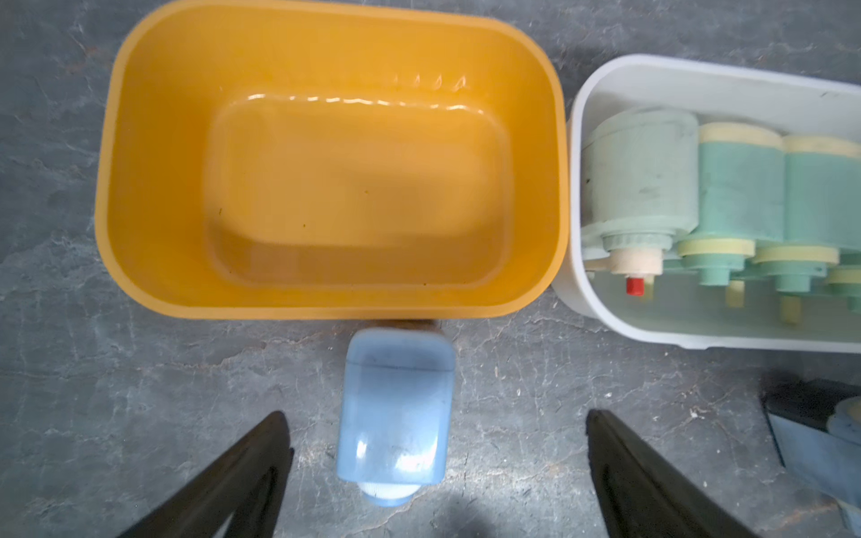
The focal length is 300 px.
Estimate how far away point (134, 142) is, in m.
0.160
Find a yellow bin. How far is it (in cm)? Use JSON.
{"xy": [333, 167], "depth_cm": 22.2}
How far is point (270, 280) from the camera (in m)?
0.210
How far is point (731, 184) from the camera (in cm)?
16.5
